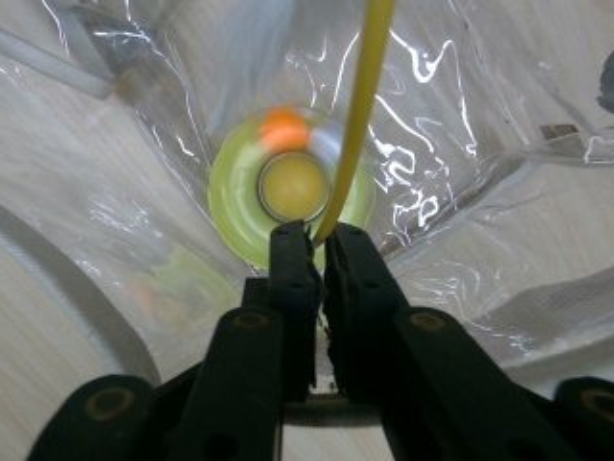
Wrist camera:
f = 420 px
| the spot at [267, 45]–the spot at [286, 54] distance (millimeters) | 13 |
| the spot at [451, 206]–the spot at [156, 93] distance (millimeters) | 195 |
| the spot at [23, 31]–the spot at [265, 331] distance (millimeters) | 258 |
